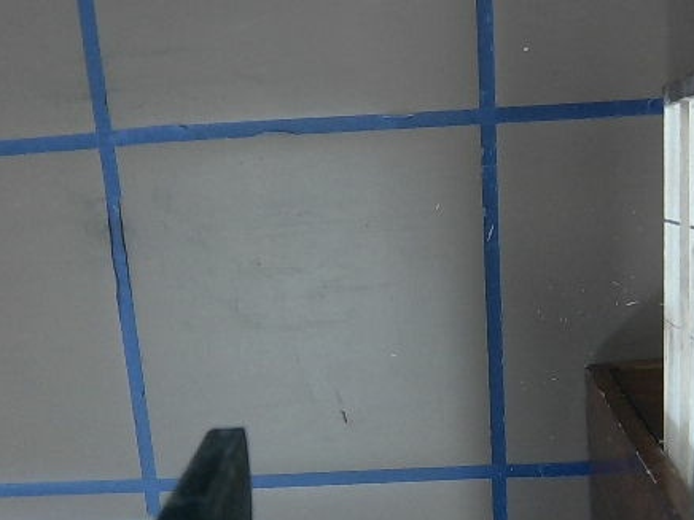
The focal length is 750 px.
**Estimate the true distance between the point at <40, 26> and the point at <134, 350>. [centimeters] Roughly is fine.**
The segment joining the point at <40, 26> and the point at <134, 350> has a length of 21 centimeters.

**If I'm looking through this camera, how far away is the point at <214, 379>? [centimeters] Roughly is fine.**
The camera is separated from the point at <214, 379> by 50 centimeters.

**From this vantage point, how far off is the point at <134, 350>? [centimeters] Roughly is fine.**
The depth of the point at <134, 350> is 51 centimeters.

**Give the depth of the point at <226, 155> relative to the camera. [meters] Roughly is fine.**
The camera is separated from the point at <226, 155> by 0.47 meters.

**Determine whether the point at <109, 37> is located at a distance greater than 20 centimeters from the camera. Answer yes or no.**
yes

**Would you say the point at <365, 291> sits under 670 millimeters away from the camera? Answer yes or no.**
yes

